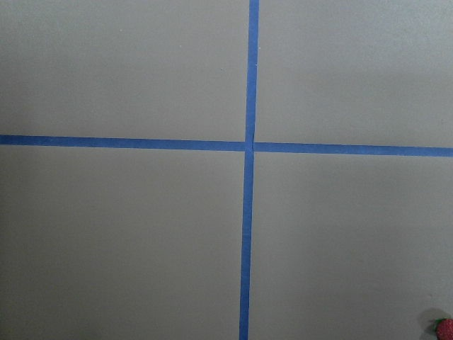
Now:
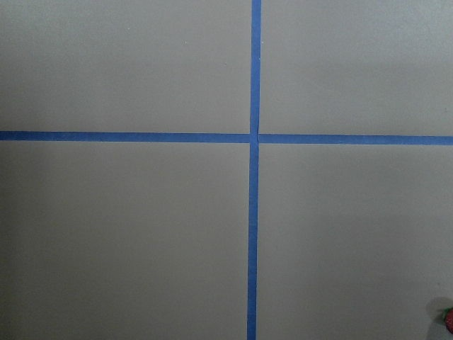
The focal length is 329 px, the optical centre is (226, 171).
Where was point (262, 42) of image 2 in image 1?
[260, 47]
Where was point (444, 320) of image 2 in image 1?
[435, 331]
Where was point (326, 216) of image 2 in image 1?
[321, 226]
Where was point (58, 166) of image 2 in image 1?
[45, 171]
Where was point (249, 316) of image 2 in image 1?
[241, 326]
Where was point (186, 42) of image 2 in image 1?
[181, 45]
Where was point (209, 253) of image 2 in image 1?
[202, 263]
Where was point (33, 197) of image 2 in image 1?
[18, 203]
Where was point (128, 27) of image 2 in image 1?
[120, 29]
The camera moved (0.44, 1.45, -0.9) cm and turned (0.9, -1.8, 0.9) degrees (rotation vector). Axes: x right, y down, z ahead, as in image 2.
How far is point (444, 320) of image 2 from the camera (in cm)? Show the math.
In image 1: (435, 331)
Lens distortion: small
With the camera's turn undone = (435, 331) rotated by (-0.9, 1.8, -0.9) degrees = (454, 337)
Parallax in y = 337 - 320 = 17 px
Pixels from centre = 337 - 171 = 166 px
Depth = (focal length * move down - pixels from centre * move ahead) / parallax = (329 * 1.45 - 166 * (-0.9)) / 17 = (477.05 - (-149.4)) / 17 = 626.45 / 17 = 36.9 cm
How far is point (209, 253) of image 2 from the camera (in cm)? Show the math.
In image 1: (202, 263)
Lens distortion: small
With the camera's turn undone = (202, 263) rotated by (-0.9, 1.8, -0.9) degrees = (214, 269)
Parallax in y = 269 - 253 = 16 px
Pixels from centre = 269 - 171 = 98 px
Depth = (focal length * move down - pixels from centre * move ahead) / parallax = (329 * 1.45 - 98 * (-0.9)) / 16 = (477.05 - (-88.2)) / 16 = 565.25 / 16 = 35.3 cm
